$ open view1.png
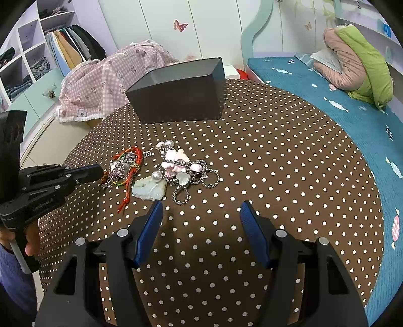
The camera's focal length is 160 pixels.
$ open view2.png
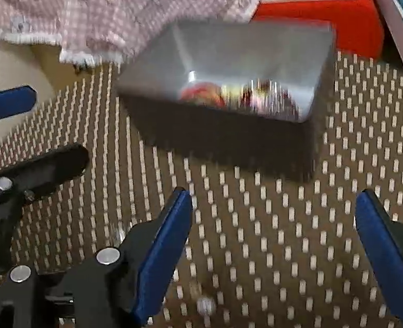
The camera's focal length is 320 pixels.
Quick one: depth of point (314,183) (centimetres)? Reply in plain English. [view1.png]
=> Point (314,183) appears at a camera distance of 12.1 cm.
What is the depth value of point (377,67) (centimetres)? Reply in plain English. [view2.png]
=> The depth of point (377,67) is 25.7 cm.
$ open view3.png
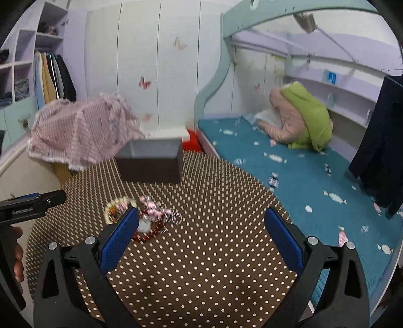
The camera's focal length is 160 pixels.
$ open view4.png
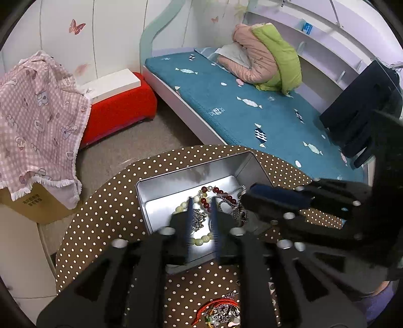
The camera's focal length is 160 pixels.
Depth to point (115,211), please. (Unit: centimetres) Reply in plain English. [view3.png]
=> The depth of point (115,211) is 24.4 cm.
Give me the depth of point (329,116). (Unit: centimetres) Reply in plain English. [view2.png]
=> The estimated depth of point (329,116) from the camera is 23.4 cm.
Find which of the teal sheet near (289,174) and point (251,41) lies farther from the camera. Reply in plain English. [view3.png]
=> Comparing how far the teal sheet near (289,174) and point (251,41) are from the camera, the farther is point (251,41).
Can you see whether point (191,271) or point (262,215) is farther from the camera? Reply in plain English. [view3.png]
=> Depth comparison of point (191,271) and point (262,215): the farther is point (262,215).
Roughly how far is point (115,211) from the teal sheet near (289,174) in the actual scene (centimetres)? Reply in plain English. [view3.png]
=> The vector from point (115,211) to the teal sheet near (289,174) has a length of 90.0 cm.
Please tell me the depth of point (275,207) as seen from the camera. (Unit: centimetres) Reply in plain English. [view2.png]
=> The scene depth at point (275,207) is 20.9 cm.
